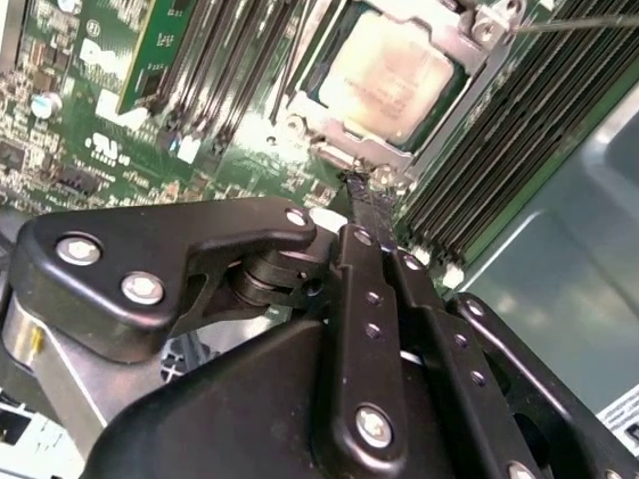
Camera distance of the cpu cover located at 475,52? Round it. 7 in.
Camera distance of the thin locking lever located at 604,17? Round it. 7 in.
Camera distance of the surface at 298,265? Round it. 5 in.
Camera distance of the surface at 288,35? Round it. 7 in.
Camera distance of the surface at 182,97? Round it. 7 in.
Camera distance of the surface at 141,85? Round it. 7 in.
